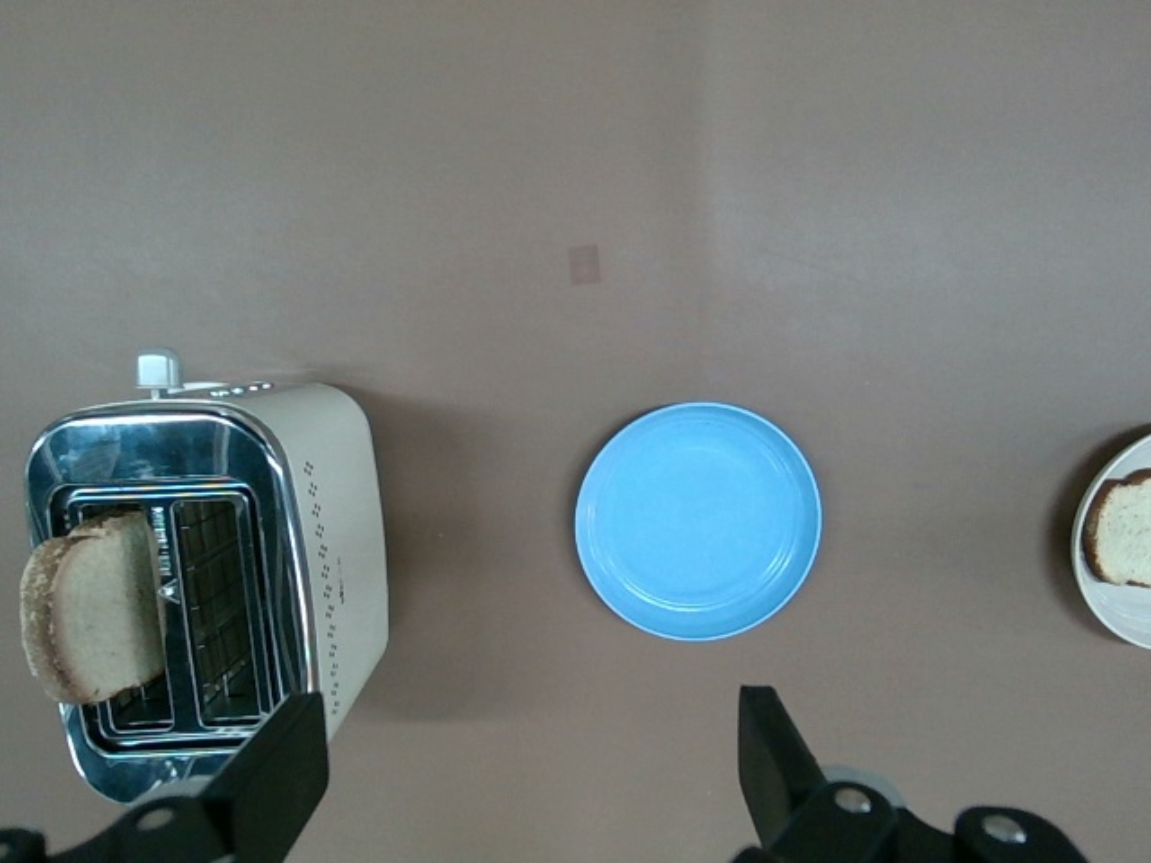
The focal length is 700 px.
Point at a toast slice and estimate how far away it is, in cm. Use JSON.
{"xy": [89, 610], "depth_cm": 37.3}
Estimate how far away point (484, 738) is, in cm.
61.0
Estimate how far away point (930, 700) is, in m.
0.610
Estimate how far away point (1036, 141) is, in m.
0.536
